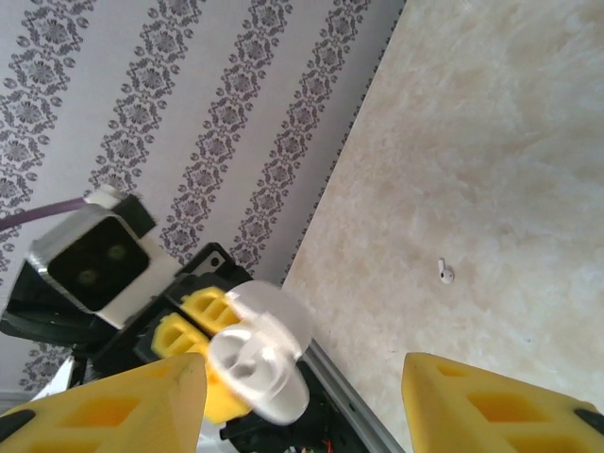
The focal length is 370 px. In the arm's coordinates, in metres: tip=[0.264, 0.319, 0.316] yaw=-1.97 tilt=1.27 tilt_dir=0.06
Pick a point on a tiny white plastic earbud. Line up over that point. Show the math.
Tiny white plastic earbud: at (445, 273)
Going straight down, the gripper lands: right of the image
Gap right in the image ≈ -0.138 m
Gap up in the image ≈ 0.167 m
Image right, in the arm's axes = (cos(yaw), sin(yaw)) = (cos(-1.97), sin(-1.97)) = (-0.389, -0.921)
Image up, in the arm's axes = (-sin(yaw), cos(yaw)) = (0.921, -0.389)
Move = gap right * image right + gap up * image up = -0.138 * (-0.389, -0.921) + 0.167 * (0.921, -0.389) = (0.207, 0.062) m
New position = tip + move = (0.264, 0.319) + (0.207, 0.062) = (0.471, 0.381) m
Length of the move = sqrt(0.207^2 + 0.062^2) = 0.216 m
Already lined up (within 0.02 m)? 0.216 >= 0.02, so no
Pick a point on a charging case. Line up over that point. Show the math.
Charging case: at (255, 354)
Going straight down, the gripper lands: right of the image
Gap right in the image ≈ -0.048 m
Gap up in the image ≈ 0.017 m
Image right, in the arm's axes = (cos(yaw), sin(yaw)) = (cos(-1.97), sin(-1.97)) = (-0.389, -0.921)
Image up, in the arm's axes = (-sin(yaw), cos(yaw)) = (0.921, -0.389)
Move = gap right * image right + gap up * image up = -0.048 * (-0.389, -0.921) + 0.017 * (0.921, -0.389) = (0.034, 0.038) m
New position = tip + move = (0.264, 0.319) + (0.034, 0.038) = (0.298, 0.357) m
Length of the move = sqrt(0.034^2 + 0.038^2) = 0.051 m
Already lined up (within 0.02 m)? 0.051 >= 0.02, so no
